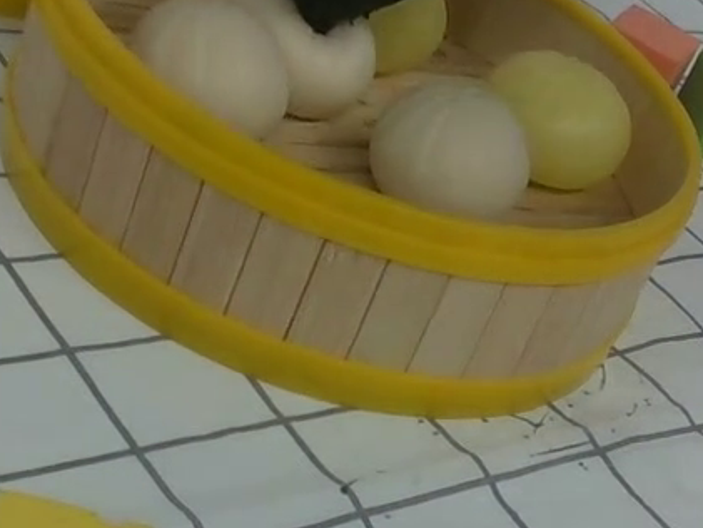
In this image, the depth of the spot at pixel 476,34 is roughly 56.5 cm.
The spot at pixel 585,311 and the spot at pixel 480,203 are 4.6 cm apart.
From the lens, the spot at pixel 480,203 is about 45.6 cm away.
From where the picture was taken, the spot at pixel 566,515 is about 42.5 cm away.
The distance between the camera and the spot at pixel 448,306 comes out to 41.2 cm.
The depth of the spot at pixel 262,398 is 42.0 cm.
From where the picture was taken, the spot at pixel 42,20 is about 43.8 cm away.
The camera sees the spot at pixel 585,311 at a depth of 44.1 cm.
